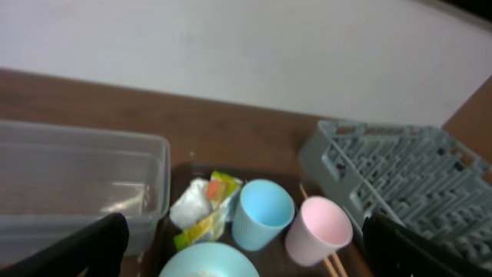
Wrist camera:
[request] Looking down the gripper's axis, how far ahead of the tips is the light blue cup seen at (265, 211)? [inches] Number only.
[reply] 8.5
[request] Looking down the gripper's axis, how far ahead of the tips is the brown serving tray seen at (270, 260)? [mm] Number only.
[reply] 176
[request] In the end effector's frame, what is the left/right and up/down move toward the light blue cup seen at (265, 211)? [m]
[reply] right 0.026, down 0.188
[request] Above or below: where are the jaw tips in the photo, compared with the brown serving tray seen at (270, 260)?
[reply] above
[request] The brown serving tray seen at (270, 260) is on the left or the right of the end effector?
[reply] right
